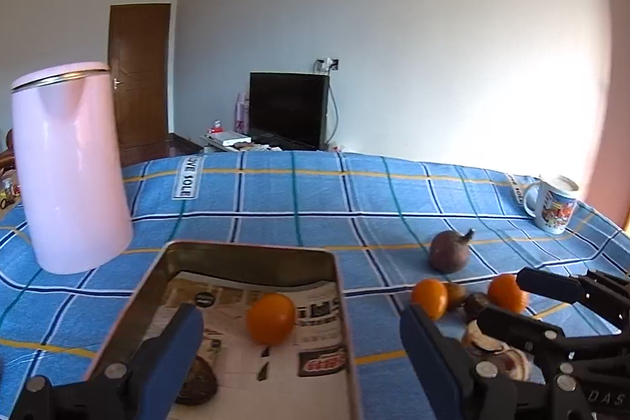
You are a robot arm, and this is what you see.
Prompt: Flicking between left and right images of a stereo camera here, which would appear to jump more: the dark brown wrinkled fruit at pixel (196,378) or the printed mug?
Response: the dark brown wrinkled fruit

Prompt: To set a cup at the far left of the pair in the image, next to which object should it go, the dark brown wrinkled fruit at pixel (196,378) or the printed mug?
Response: the dark brown wrinkled fruit

Prompt: In a left-right flipped copy of this picture, which side would the pink electric kettle be on relative to the dark brown wrinkled fruit at pixel (196,378), right or left?
Response: right

Prompt: From the camera's view, to catch the pink electric kettle before it topples sideways into the printed mug, put the support on its right or left side?
Response: right

Prompt: If the picture loses rows of pixels from its top, does the dark brown wrinkled fruit at pixel (196,378) outlast the printed mug?
Response: yes

